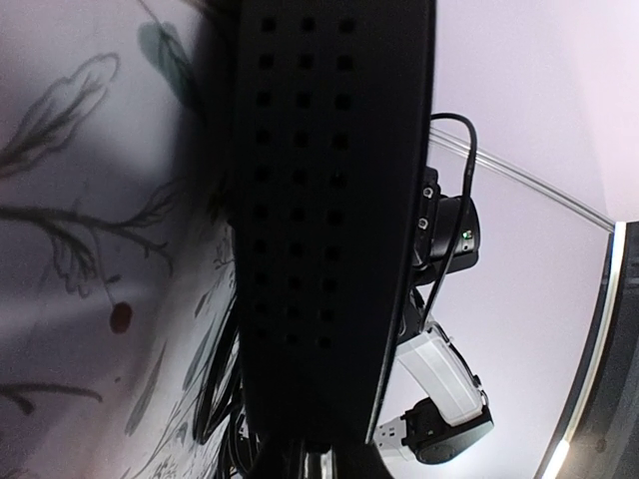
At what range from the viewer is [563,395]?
0.75 meters

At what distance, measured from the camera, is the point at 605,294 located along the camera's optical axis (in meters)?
1.80

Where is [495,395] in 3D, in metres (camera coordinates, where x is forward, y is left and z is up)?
(0.753, -0.477, -0.428)

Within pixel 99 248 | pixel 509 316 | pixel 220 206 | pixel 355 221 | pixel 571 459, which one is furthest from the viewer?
pixel 571 459

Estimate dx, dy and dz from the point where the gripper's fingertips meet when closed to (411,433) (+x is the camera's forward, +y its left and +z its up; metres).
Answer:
(0.335, -0.139, -0.239)

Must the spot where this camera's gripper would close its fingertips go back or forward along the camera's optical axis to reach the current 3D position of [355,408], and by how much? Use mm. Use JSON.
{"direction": "back", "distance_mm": 20}

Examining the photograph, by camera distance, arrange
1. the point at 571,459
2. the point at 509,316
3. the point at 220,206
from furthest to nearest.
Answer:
the point at 571,459
the point at 509,316
the point at 220,206

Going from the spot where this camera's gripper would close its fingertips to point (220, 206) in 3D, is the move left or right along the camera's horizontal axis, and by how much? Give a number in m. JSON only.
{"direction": "left", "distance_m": 0.027}

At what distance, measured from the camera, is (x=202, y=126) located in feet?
0.20

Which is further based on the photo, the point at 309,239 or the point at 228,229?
the point at 228,229

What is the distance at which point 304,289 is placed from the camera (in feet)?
0.22

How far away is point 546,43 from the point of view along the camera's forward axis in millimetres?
390

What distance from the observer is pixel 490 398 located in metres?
0.75

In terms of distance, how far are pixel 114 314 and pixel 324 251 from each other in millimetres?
39

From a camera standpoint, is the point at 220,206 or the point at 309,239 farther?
the point at 220,206

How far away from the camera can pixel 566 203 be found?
2.628 ft

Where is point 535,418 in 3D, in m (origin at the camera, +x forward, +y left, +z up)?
(0.742, -0.630, -0.528)

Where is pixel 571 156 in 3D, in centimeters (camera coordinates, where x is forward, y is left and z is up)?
(61.6, -58.4, 18.1)

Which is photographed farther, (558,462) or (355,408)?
(558,462)

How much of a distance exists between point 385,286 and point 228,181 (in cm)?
5.2

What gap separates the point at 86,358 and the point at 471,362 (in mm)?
896

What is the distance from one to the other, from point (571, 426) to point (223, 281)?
259.0 centimetres

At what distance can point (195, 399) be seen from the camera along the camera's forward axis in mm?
137

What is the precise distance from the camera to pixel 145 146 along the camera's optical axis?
44 mm

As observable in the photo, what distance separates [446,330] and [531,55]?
0.64 m

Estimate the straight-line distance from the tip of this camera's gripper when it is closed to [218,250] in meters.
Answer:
0.06

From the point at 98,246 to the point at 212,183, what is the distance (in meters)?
0.04
